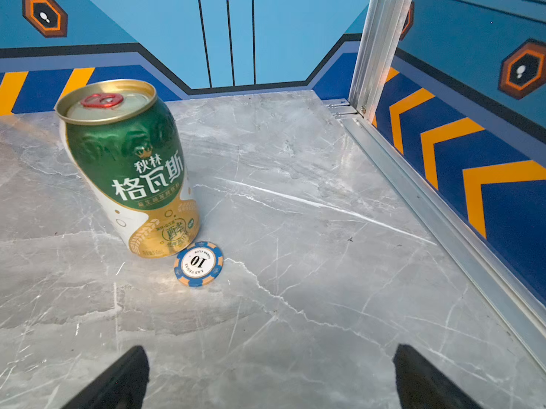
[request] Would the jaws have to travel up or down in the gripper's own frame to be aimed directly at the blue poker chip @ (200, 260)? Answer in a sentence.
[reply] It's down in the gripper's frame.
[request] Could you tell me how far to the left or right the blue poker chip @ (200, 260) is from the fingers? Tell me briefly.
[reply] Around 2.2 inches left.
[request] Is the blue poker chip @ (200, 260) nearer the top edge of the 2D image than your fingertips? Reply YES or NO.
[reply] YES.
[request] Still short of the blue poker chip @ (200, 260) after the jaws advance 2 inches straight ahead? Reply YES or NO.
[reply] YES
